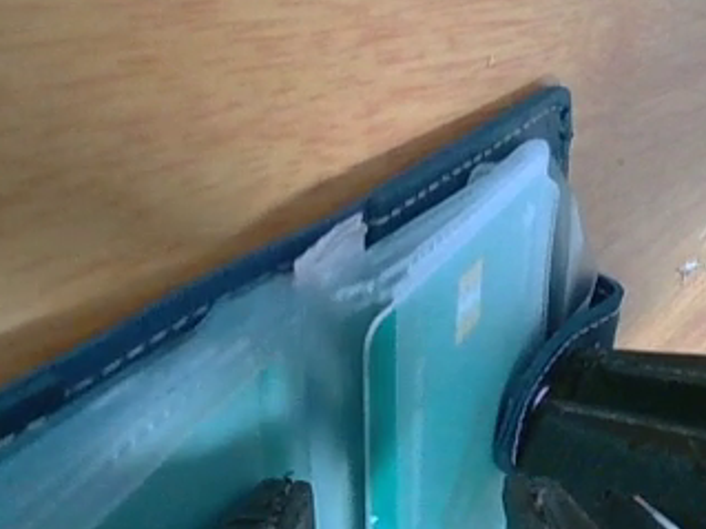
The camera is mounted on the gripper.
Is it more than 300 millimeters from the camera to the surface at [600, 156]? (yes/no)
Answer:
No.
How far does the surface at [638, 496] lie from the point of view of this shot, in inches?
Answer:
Roughly 5.3 inches.
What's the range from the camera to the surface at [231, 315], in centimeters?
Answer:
The surface at [231, 315] sits about 9.3 centimeters away.
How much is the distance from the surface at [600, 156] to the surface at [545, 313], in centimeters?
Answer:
roughly 4.2 centimeters
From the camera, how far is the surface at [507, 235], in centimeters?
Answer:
It's 12.6 centimeters away.
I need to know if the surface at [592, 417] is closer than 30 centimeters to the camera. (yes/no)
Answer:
Yes.
